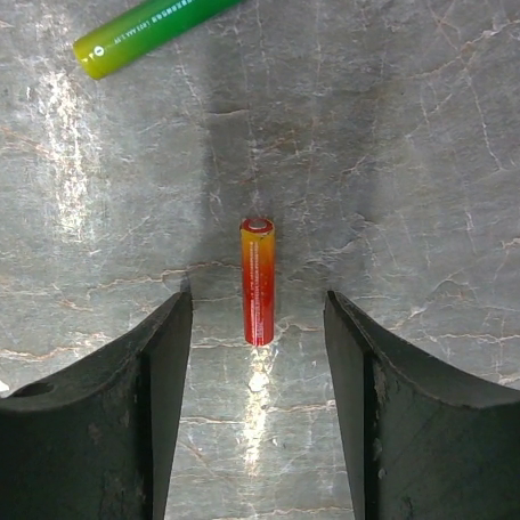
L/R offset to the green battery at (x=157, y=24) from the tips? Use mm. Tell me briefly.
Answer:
That's 22 millimeters to the left.
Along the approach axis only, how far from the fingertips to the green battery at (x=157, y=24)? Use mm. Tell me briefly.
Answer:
The green battery at (x=157, y=24): 27 millimeters.
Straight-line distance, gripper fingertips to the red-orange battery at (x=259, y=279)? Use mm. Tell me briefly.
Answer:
roughly 12 millimeters
